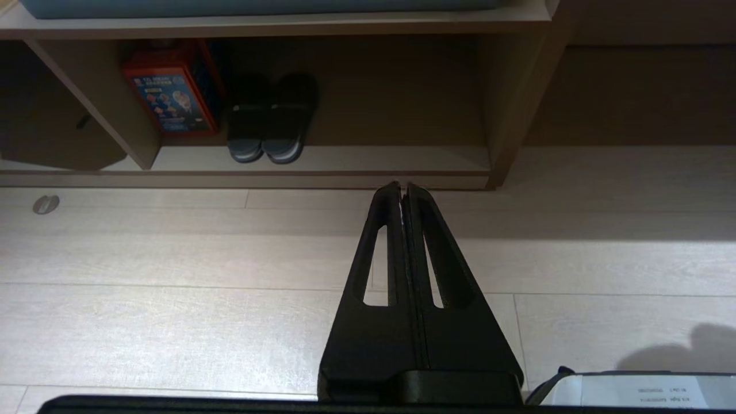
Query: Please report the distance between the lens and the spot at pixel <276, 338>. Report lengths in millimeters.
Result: It's 731 millimeters away.
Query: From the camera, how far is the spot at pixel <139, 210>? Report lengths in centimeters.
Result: That's 89.7 centimeters.
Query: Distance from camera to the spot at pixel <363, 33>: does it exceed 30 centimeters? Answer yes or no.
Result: Yes
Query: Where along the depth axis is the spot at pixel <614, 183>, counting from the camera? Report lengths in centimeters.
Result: Around 87.9 centimeters.
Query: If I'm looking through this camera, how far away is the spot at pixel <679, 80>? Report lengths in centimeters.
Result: Roughly 103.4 centimeters.
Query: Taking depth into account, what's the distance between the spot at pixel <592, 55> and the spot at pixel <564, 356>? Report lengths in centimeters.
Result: I get 88.4 centimeters.
